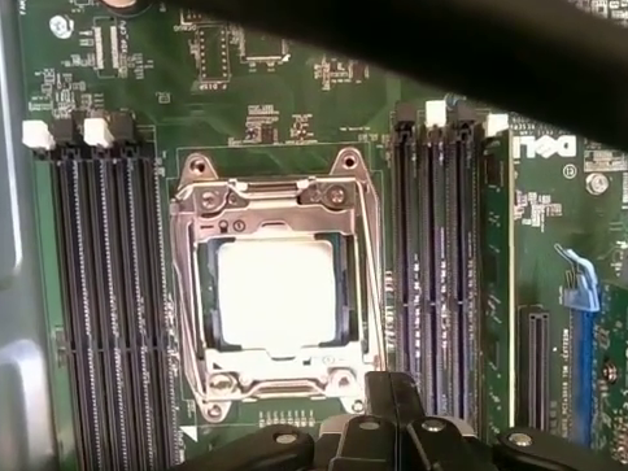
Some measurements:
**Which is closer to the camera if you compare pixel (x=279, y=431) and the cpu @ (x=278, y=291)? Answer in JSON.**
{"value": "pixel (x=279, y=431)"}

**Which is closer to the camera if you compare pixel (x=555, y=408) and pixel (x=620, y=348)? Answer in JSON.**
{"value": "pixel (x=620, y=348)"}

**Distance of the metal-framed socket @ (x=200, y=305) from the lens in millimetres? A rough figure will do. Answer in JSON.**
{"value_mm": 192}

**What distance is pixel (x=226, y=226) from the camera at in millimetres? A rough figure will do. Answer in JSON.**
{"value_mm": 185}

